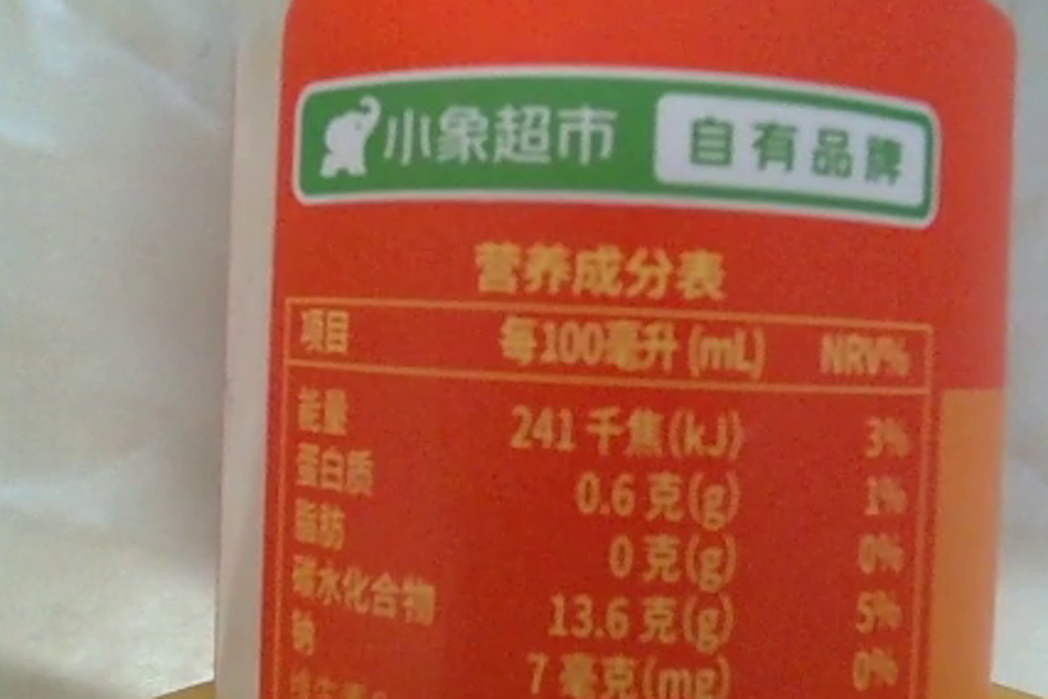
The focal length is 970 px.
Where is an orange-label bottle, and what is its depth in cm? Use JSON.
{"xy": [638, 316], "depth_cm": 5.5}
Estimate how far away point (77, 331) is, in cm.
10.6
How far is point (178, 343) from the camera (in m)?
0.11
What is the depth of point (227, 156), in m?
0.10
